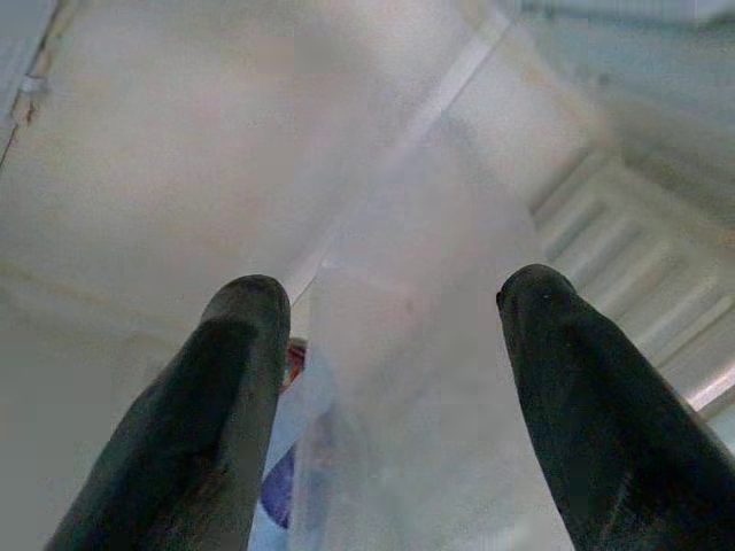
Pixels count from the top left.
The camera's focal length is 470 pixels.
What's the depth to point (253, 324) in cm? 7.6 centimetres
How much distance separates the camera from point (200, 203) in cm? 29.2 centimetres
What is the direct line distance between point (182, 53) and point (240, 511) in cm? 24.4 centimetres
